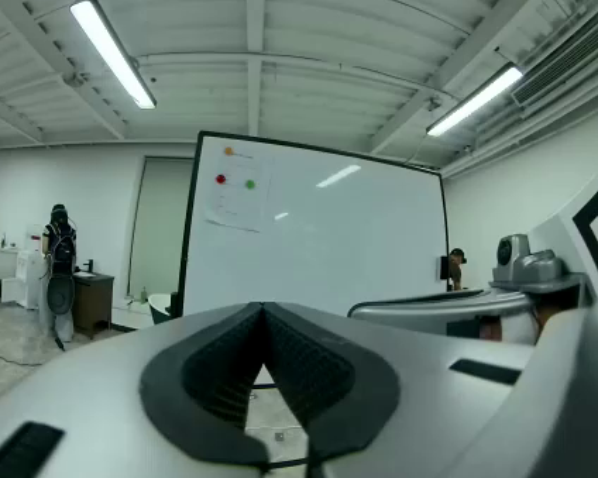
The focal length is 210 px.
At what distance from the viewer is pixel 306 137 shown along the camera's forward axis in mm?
2690

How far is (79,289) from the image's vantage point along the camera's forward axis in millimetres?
1721

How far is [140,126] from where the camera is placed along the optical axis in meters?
2.159

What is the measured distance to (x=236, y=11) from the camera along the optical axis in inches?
36.02

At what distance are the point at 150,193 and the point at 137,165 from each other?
1.594 ft

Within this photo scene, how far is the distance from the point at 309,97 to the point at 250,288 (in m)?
2.085

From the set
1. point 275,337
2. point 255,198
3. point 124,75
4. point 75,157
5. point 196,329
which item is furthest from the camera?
point 75,157

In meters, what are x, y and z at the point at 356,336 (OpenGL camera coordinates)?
(0.023, -0.038, -0.082)

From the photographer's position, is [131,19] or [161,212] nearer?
[131,19]

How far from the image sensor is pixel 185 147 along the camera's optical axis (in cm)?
258.3

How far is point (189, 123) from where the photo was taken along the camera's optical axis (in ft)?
7.429

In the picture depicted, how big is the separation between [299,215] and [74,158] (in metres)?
3.813

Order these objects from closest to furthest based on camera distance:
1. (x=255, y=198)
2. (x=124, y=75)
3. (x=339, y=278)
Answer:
(x=255, y=198) → (x=339, y=278) → (x=124, y=75)

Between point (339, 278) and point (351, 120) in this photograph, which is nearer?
point (339, 278)

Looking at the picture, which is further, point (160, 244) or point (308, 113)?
point (160, 244)

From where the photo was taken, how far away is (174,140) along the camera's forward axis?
2.324m

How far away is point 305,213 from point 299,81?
66.40 inches

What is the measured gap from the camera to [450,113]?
5.101 feet

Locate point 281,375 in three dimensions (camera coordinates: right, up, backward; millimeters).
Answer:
(-7, -68, -100)

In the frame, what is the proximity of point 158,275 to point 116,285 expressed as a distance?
0.643m

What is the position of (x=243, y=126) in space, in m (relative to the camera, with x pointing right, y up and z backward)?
(-0.691, 1.454, -2.423)

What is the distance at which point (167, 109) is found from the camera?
6.262ft

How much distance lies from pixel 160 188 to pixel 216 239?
257.6 cm
